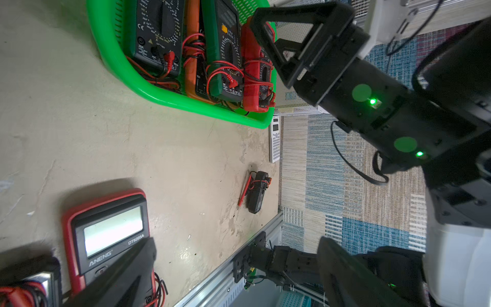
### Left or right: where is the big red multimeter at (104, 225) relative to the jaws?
Pretty sure it's left.

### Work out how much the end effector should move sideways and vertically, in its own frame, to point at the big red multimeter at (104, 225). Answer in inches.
Move the gripper 6.0in to the left and 3.0in down.

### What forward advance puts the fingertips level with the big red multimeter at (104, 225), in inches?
Something like 3.1in.

